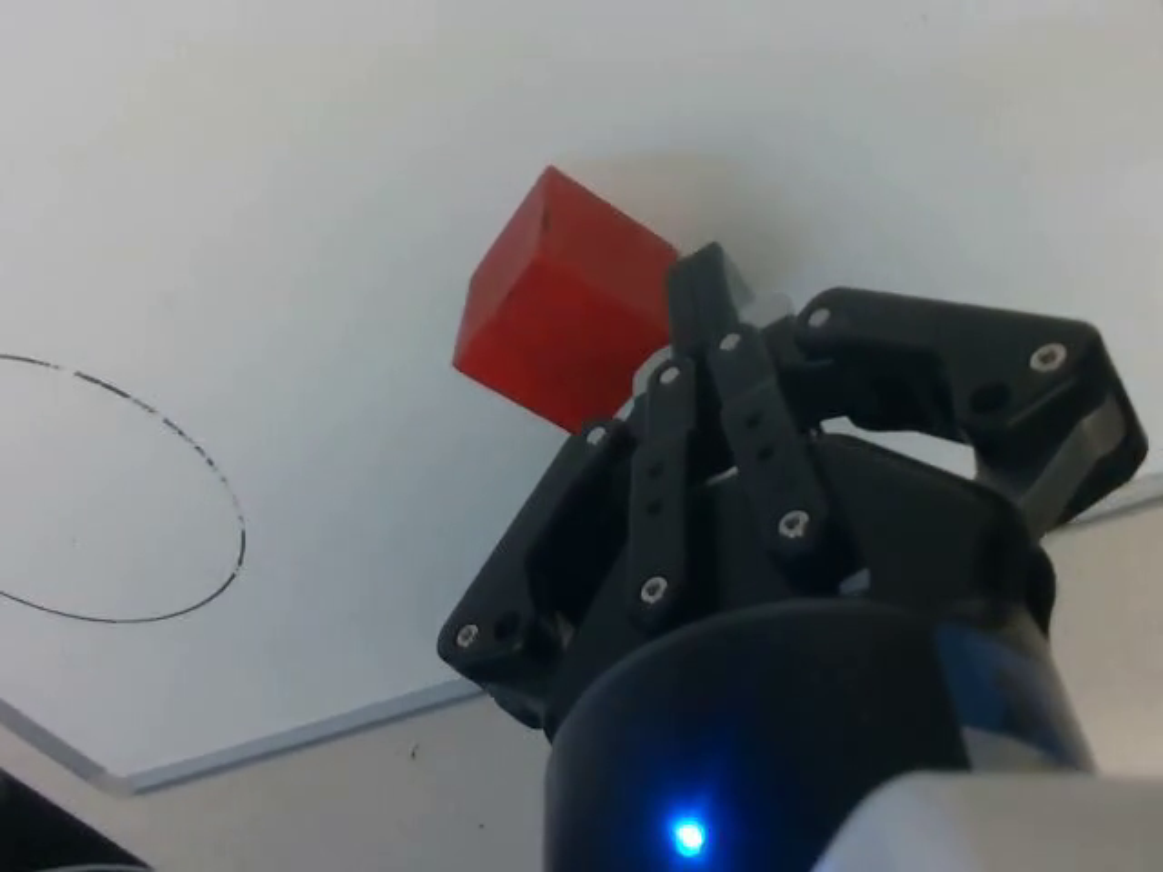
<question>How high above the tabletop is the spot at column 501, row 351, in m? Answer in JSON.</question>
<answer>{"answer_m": 0.060}</answer>
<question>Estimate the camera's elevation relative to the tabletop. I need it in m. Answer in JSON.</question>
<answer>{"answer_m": 0.300}</answer>
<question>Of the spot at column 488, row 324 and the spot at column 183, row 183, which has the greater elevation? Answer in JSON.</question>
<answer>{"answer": "spot at column 488, row 324"}</answer>
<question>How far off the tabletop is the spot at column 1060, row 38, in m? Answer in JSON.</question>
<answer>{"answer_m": 0.000}</answer>
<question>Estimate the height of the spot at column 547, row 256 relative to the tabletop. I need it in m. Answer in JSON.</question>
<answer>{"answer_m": 0.059}</answer>
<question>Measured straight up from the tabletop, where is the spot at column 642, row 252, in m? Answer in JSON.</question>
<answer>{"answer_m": 0.023}</answer>
